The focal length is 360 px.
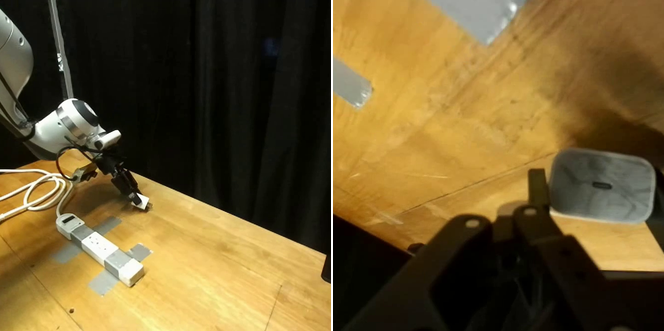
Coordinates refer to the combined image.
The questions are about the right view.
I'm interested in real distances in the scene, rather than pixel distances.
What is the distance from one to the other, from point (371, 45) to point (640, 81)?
0.449ft

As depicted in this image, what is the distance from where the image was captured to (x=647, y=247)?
0.835ft

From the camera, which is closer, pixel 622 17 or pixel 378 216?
pixel 622 17

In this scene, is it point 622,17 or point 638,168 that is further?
point 638,168

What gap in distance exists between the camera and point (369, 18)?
177mm

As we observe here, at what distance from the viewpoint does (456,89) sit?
0.636 ft

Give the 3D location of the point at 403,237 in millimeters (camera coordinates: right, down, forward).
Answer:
(-160, 123, 644)

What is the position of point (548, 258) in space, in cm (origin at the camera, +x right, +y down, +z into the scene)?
(1.2, 2.3, 8.9)

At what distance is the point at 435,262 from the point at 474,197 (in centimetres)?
22.7

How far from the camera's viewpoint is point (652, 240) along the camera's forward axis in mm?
242

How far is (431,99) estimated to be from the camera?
215 millimetres

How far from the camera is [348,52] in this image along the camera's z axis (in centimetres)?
21.2

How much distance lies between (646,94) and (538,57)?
0.046 meters

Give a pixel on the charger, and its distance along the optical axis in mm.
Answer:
[602, 203], 147 mm

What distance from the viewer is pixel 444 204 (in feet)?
1.254

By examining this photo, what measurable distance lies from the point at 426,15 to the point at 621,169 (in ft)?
0.339

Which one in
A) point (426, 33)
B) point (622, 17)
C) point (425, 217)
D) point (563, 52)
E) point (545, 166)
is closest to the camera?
point (622, 17)

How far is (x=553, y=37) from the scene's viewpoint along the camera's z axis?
5.29 inches
